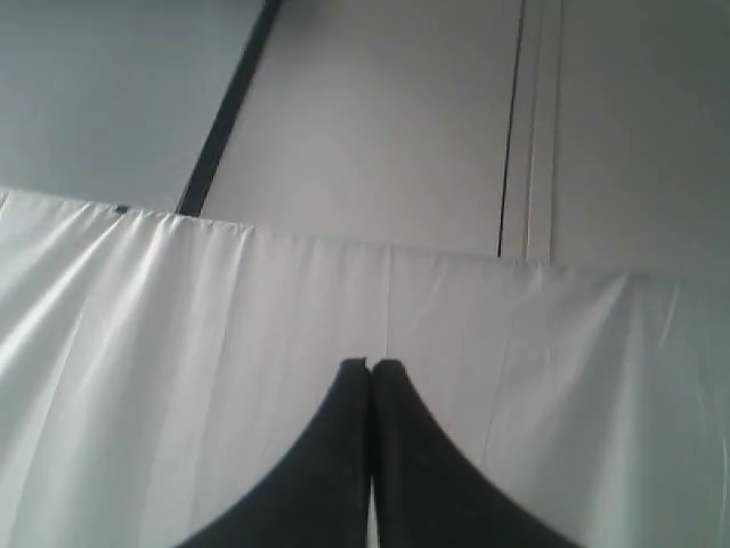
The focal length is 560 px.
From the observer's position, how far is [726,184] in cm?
71.2

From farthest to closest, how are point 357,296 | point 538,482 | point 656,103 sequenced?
point 656,103, point 357,296, point 538,482

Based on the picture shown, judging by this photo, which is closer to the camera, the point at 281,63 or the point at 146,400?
the point at 146,400

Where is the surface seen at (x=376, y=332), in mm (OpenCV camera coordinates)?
(15, 93, 623)

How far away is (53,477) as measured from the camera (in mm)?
556

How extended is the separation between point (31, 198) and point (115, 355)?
25.7 centimetres

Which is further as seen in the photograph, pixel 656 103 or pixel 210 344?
pixel 656 103

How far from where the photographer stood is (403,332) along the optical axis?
0.622 meters

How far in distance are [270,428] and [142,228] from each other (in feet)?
0.955

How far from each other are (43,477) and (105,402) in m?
0.086

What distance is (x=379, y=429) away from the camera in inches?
3.51

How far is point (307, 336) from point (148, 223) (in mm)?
245

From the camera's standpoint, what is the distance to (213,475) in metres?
0.558

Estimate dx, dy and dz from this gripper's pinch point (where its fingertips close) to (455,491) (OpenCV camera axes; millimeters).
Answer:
(10, -2, -49)

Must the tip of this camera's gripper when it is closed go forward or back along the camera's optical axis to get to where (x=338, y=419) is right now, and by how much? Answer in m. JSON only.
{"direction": "back", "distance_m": 0.030}

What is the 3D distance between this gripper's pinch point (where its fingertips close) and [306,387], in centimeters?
49.3

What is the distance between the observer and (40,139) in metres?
0.844

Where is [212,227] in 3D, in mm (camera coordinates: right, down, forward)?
(-187, -26, 697)

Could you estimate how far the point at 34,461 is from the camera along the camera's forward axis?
1.832ft

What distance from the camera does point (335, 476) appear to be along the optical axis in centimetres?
7.4

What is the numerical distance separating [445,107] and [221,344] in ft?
1.491

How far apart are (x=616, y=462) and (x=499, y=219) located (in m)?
0.309

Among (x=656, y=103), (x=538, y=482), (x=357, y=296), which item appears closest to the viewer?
(x=538, y=482)

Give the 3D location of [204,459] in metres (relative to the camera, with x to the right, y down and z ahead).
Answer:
(-0.159, 0.210, 0.565)

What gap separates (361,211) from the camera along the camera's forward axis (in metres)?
0.747

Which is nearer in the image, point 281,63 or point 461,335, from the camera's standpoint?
point 461,335

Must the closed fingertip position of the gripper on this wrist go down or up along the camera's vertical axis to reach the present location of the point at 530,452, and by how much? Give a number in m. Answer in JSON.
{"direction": "down", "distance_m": 0.168}
